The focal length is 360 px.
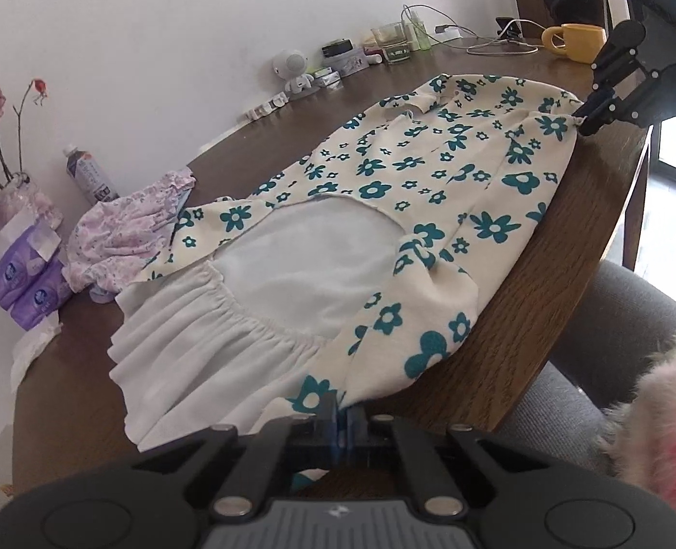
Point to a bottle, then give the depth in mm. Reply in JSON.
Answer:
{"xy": [89, 176], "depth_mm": 576}

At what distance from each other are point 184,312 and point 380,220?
0.586ft

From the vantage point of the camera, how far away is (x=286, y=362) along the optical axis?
21.1 centimetres

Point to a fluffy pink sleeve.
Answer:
(668,402)

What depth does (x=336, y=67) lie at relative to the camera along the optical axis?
2.739 feet

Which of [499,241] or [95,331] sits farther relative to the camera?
[95,331]

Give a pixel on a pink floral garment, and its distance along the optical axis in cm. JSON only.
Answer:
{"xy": [123, 228], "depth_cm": 44.5}

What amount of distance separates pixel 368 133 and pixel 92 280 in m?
0.419

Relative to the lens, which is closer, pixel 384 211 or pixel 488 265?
pixel 488 265

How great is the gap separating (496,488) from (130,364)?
0.289 m

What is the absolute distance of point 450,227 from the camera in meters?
0.243

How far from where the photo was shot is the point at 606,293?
32.0 centimetres

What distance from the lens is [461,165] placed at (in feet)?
1.021

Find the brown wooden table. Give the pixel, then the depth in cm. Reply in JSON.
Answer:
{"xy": [557, 267], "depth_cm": 19.7}

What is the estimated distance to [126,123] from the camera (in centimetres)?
63.9

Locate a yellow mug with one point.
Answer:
(576, 41)

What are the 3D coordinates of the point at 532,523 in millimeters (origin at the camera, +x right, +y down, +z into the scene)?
(35, 43, 45)

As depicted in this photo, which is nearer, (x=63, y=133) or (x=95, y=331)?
(x=95, y=331)

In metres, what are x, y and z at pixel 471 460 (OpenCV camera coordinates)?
(0.031, 0.042, 0.070)

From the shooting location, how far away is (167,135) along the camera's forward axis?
710 mm

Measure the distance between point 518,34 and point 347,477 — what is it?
1109 mm

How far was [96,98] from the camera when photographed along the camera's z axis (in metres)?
0.570
